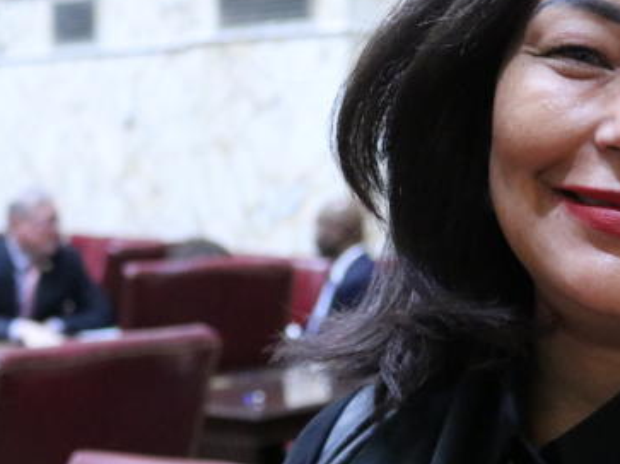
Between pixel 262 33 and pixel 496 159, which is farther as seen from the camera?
pixel 262 33

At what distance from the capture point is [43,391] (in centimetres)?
308

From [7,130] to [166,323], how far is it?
526cm

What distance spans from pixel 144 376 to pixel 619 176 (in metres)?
2.20

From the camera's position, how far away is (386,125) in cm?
141

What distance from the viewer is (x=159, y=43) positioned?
9.02 meters

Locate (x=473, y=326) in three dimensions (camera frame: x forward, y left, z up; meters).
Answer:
(1.34, -0.13, -0.08)

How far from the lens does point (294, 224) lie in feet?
26.4

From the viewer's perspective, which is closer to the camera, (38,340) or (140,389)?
(140,389)

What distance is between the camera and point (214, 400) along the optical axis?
454 centimetres

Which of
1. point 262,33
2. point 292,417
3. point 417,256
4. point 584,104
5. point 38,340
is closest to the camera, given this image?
point 584,104

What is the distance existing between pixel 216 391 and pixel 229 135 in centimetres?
383

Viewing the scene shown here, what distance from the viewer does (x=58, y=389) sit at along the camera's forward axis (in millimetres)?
3117

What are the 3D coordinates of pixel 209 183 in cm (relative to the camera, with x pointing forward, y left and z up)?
(863, 52, 25)

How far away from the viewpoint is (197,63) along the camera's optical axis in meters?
8.67

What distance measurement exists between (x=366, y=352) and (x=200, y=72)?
23.9ft

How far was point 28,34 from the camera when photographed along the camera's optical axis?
1023 cm

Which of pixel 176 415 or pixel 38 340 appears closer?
pixel 176 415

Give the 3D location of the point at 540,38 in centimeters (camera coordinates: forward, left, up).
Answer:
(122, -17, 15)

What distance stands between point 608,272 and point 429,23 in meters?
0.27

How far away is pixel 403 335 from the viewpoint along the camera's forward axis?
1.41 m

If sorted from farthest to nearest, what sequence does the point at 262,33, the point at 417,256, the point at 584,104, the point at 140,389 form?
the point at 262,33
the point at 140,389
the point at 417,256
the point at 584,104

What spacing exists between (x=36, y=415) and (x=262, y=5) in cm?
533
